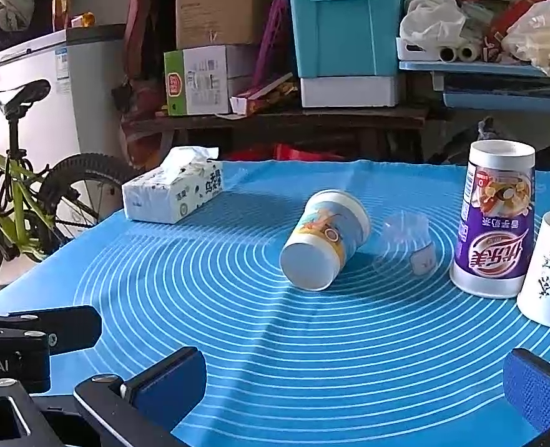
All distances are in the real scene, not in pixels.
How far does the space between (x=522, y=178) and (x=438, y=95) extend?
96.0 centimetres

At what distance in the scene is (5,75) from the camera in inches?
59.97

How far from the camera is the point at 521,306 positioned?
1.068ft

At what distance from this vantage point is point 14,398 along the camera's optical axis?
78 millimetres

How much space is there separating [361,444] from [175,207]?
0.414 m

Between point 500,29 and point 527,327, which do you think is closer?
point 527,327

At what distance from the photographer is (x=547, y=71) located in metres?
0.885

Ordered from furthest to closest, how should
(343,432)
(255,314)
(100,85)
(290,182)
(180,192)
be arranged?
(100,85)
(290,182)
(180,192)
(255,314)
(343,432)

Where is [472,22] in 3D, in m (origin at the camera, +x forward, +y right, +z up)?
(1.118, 0.518, 0.564)

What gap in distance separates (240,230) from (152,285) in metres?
0.141

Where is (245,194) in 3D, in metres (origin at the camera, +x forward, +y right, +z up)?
(0.672, -0.043, 0.042)

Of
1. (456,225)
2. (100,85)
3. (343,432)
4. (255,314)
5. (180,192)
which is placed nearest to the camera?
(343,432)

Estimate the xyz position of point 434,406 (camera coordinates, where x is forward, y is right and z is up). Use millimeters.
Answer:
(253, 93, -110)

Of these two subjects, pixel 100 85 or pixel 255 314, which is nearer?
pixel 255 314

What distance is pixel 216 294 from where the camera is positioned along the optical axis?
414mm

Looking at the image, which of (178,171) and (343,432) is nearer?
(343,432)

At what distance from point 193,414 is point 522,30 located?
1057 millimetres

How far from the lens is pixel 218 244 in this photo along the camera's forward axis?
51.7cm

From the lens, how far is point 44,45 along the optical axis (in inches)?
54.50

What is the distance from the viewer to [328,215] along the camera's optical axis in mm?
407

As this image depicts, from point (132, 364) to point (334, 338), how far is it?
0.504 ft

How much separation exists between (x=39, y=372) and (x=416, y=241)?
335 millimetres

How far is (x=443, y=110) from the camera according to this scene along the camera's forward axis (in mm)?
1175
